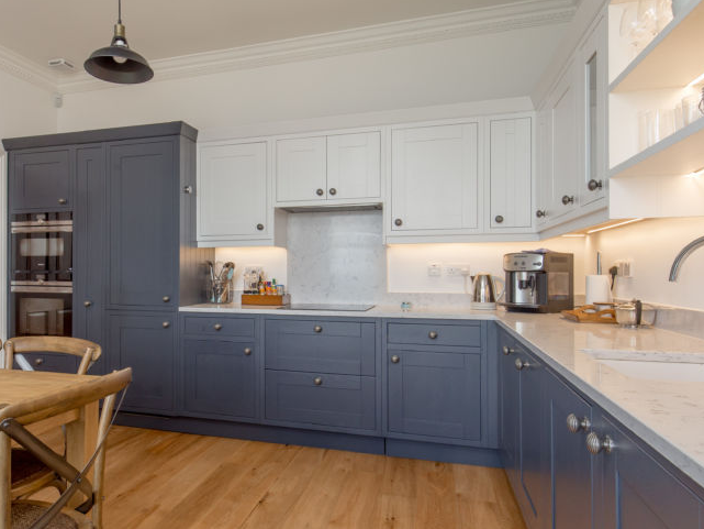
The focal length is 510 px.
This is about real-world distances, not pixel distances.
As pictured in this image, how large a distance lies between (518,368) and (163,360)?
2379mm

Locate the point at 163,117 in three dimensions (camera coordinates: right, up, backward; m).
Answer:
(-1.67, 1.29, -4.27)

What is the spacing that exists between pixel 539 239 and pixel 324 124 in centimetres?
160

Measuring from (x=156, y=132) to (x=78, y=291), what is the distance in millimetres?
1362

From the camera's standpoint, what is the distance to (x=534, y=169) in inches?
135

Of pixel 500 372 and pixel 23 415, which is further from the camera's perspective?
pixel 500 372

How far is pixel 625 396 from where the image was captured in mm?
1206

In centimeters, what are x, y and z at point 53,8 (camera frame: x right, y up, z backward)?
(-208, 178, -328)

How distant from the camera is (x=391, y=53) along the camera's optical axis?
3.99 metres

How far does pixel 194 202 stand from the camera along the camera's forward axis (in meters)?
3.74

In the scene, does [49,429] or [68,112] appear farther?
[68,112]

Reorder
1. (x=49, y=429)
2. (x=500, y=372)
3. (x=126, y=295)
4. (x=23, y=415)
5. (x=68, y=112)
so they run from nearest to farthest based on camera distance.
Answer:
(x=23, y=415) → (x=49, y=429) → (x=500, y=372) → (x=126, y=295) → (x=68, y=112)

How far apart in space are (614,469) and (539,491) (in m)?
0.87

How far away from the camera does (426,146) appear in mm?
3529

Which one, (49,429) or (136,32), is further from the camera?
(136,32)

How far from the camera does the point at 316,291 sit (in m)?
3.95

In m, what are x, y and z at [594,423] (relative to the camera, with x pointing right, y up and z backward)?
(0.57, -0.38, -1.32)

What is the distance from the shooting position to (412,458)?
3266 mm

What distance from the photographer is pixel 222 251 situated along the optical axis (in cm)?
407

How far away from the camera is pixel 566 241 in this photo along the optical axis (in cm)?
366

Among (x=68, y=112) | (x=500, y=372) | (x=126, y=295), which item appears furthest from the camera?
(x=68, y=112)

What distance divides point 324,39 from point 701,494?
3834mm

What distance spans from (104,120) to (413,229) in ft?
9.81
